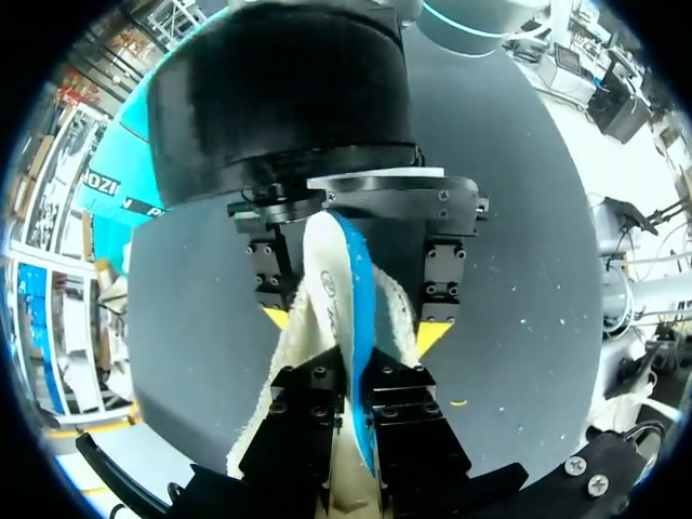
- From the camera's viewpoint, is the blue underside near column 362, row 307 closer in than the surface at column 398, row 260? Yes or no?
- Yes.
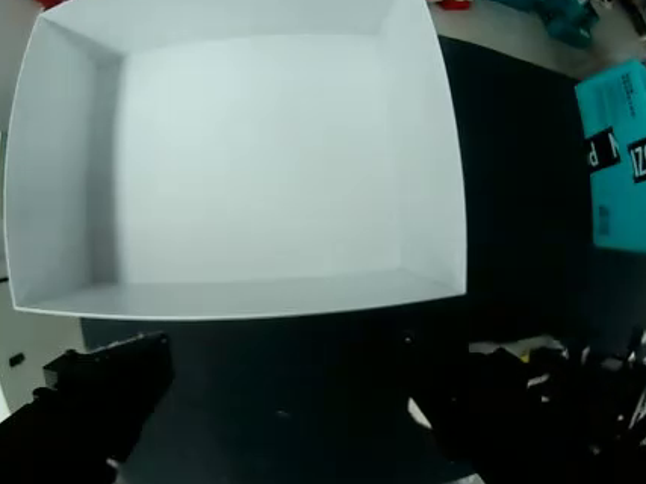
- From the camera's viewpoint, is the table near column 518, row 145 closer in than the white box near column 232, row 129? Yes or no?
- No.
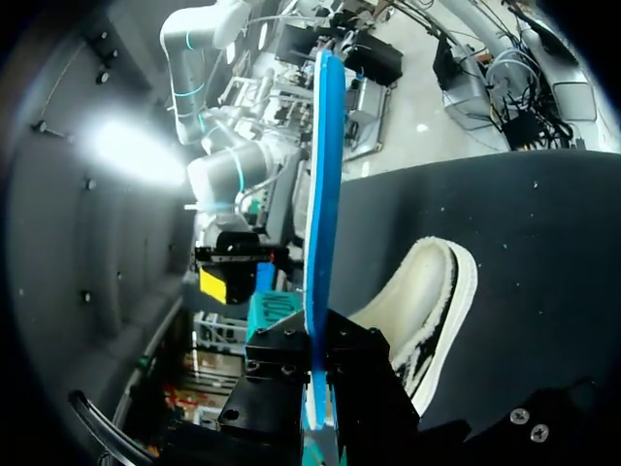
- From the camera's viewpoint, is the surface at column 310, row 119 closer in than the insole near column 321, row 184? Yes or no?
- No.
